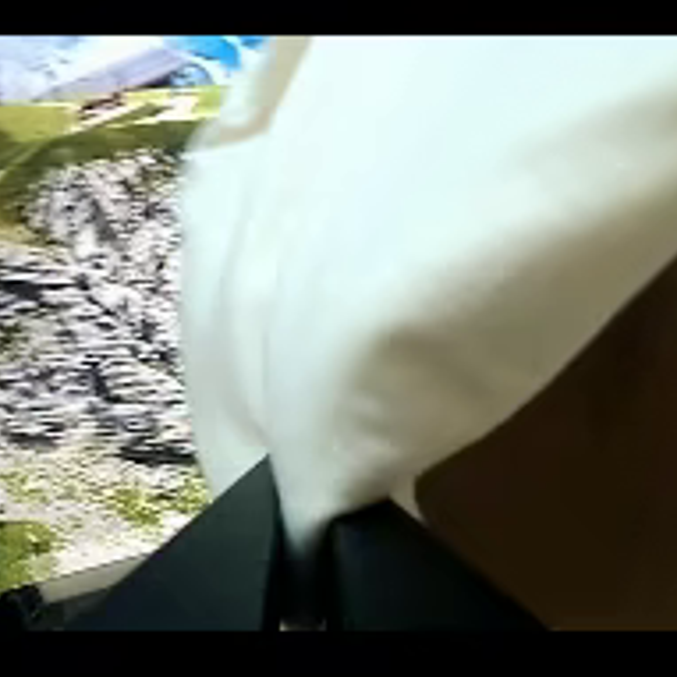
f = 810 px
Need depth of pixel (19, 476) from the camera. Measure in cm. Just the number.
54.9
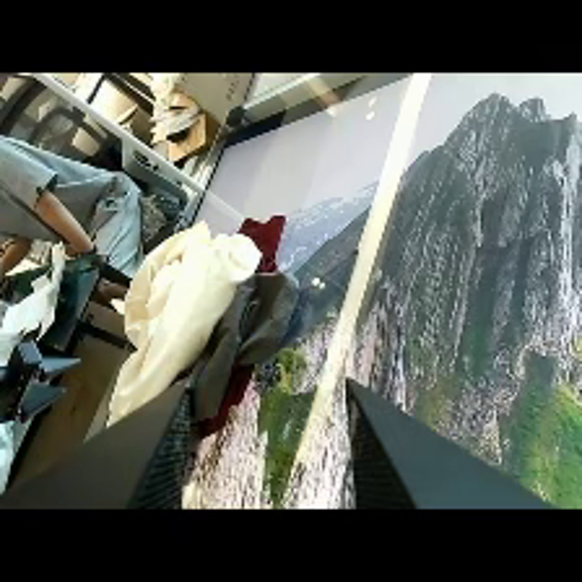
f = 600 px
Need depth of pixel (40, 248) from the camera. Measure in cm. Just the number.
232.5
